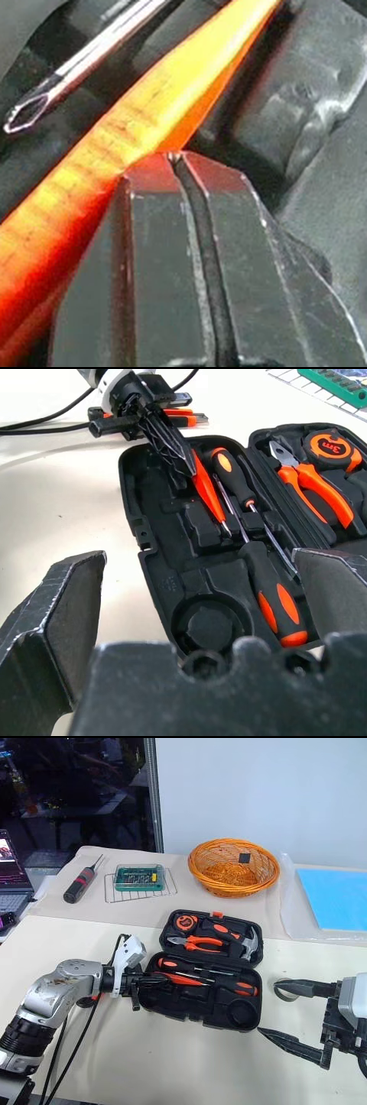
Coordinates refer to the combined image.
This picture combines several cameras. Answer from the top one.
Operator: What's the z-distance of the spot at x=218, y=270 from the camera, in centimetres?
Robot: 6.7 cm.
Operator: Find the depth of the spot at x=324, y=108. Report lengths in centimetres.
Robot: 13.0 cm.
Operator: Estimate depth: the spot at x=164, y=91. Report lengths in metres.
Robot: 0.108 m.
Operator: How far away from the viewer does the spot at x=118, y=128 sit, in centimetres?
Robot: 10.1 cm.
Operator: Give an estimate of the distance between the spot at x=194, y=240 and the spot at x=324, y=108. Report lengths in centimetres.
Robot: 6.7 cm.
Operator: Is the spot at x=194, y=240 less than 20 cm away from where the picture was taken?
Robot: Yes.
